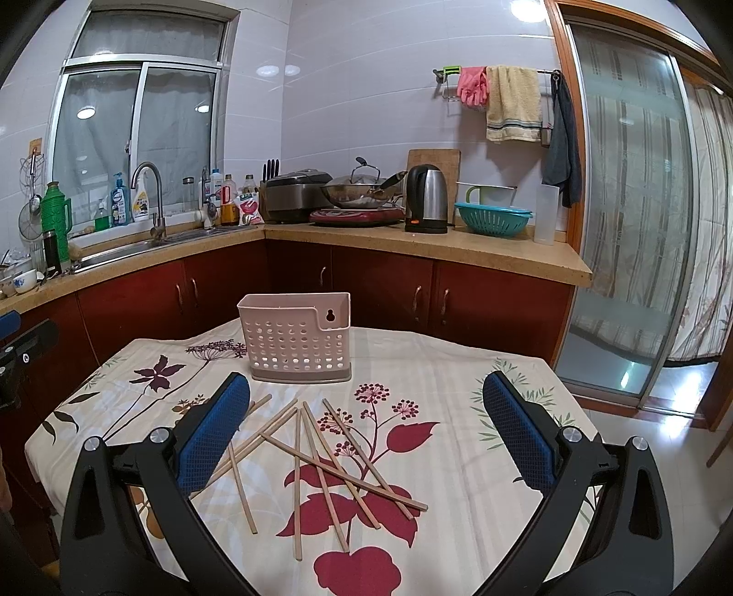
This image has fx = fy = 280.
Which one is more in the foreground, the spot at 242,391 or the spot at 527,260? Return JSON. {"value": "spot at 242,391"}
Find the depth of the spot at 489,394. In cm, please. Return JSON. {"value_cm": 10.3}
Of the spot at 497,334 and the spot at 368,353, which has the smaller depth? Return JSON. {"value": "spot at 368,353"}
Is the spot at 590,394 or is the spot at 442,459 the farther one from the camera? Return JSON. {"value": "spot at 590,394"}
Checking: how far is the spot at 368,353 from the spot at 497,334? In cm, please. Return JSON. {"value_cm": 36.3}
